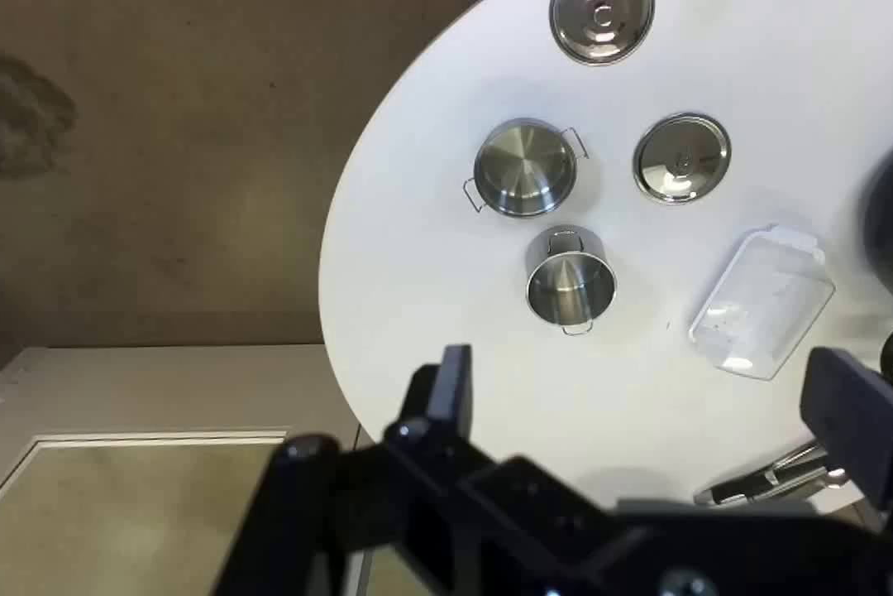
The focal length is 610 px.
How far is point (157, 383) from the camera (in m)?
1.66
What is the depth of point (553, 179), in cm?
63.1
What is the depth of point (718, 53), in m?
0.57
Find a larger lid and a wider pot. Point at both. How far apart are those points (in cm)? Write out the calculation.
Larger lid: pixel (602, 31), depth ≈ 55.3 cm
Wider pot: pixel (525, 167), depth ≈ 62.2 cm
Offset in the image plane ≈ 13.0 cm
Depth offset = 62.2 - 55.3 = 6.9 cm
Total distance = sqrt(offset in the image plane^2 + depth offset^2) = sqrt(13.0^2 + 6.9^2) = 14.7 cm
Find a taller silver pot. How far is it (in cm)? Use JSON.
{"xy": [570, 286], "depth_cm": 67.2}
